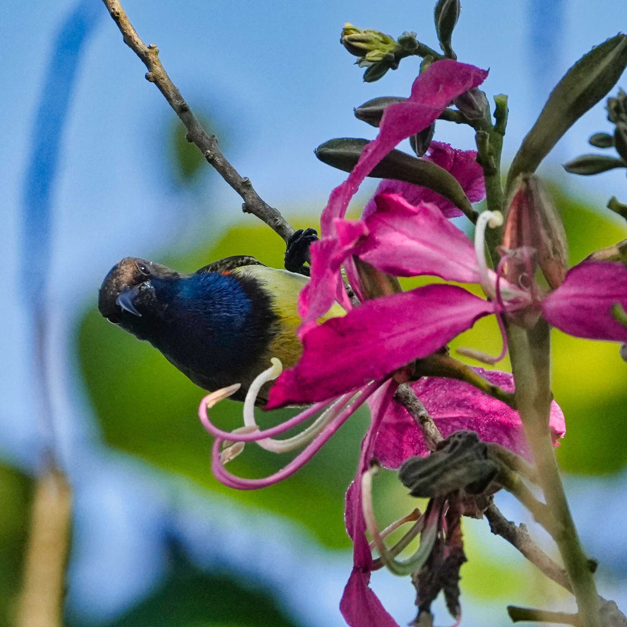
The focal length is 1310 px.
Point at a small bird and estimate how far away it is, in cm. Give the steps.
Location: (214, 313)
Endpoints: (98, 306), (342, 313)
Size in pixels = √((342 - 98)² + (313 - 306)²) = 244 px
Physical size ≈ 5.2 cm
Distance = focal length · physical size / size in pixels = 1310 · 5.2 / 244 = 27.9 cm
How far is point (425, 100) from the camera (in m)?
0.107
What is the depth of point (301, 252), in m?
0.244
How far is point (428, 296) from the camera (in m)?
0.102
